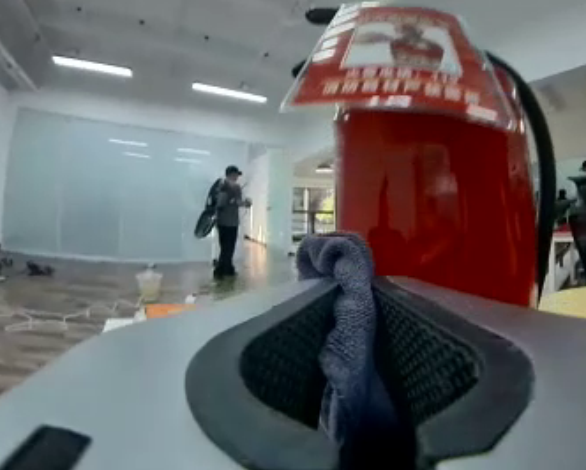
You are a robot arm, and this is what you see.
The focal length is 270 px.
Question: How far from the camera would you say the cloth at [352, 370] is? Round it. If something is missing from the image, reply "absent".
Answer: About 0.1 meters

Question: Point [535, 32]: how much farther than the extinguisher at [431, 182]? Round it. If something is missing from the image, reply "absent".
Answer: About 1.2 meters

